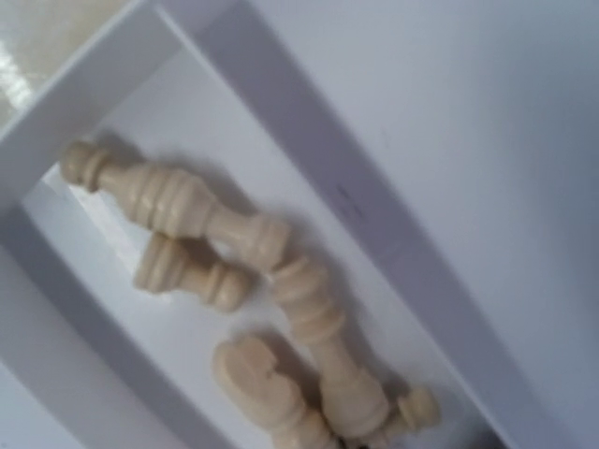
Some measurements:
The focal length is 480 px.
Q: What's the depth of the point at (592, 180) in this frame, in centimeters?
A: 12.0 centimeters
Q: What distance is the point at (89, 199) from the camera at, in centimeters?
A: 11.9 centimeters
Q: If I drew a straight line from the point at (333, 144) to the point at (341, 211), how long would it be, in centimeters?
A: 1.7 centimeters
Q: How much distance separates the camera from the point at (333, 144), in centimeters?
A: 11.8 centimeters
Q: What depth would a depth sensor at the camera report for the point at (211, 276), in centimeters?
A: 11.7 centimeters
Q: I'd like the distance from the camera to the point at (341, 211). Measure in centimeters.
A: 12.0 centimeters
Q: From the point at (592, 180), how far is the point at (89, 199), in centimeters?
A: 13.7 centimeters
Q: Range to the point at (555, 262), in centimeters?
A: 12.5 centimeters
